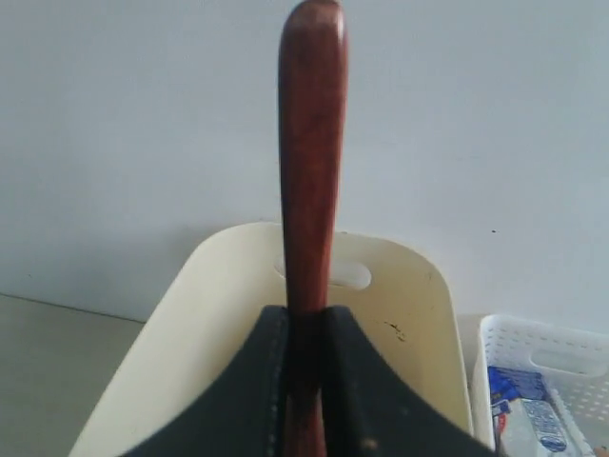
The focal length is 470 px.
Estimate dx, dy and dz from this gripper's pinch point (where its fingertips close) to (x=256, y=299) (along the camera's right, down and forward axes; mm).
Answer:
(-40, 41, 270)

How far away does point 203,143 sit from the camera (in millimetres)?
344

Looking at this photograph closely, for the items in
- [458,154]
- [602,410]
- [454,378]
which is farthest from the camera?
[602,410]

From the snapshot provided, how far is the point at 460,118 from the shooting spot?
0.960ft

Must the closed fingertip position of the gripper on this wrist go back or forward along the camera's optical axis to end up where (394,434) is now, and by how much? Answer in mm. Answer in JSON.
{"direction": "back", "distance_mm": 55}

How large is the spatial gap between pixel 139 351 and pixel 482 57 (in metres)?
0.26

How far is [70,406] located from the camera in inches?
15.30

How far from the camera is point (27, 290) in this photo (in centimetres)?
48.1

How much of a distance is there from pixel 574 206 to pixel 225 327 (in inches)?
10.39

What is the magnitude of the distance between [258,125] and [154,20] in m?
0.09

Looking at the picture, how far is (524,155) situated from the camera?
29.5 cm

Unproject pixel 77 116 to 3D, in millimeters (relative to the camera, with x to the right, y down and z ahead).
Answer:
(-170, -70, 356)

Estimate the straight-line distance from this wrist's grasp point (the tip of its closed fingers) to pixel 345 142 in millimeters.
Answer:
215

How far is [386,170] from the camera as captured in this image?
0.32 meters

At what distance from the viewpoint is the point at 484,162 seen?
0.993 feet

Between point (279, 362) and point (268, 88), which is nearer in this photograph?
point (279, 362)

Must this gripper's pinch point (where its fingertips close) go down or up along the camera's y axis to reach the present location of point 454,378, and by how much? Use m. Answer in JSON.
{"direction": "down", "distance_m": 0.058}

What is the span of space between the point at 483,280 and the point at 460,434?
0.30 m

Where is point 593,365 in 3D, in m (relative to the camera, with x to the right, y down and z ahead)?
(0.221, 0.118, 0.359)

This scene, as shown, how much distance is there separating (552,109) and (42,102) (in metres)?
0.35

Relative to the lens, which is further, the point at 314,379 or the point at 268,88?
the point at 268,88

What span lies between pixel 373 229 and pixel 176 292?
14.7 cm

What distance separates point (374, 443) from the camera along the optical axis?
0.06m

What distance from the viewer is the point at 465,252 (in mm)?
340

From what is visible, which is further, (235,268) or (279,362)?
(235,268)

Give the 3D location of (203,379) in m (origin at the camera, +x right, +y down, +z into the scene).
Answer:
(-0.074, 0.126, 0.350)

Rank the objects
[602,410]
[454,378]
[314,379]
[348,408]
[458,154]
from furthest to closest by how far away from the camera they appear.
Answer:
[602,410], [458,154], [454,378], [314,379], [348,408]
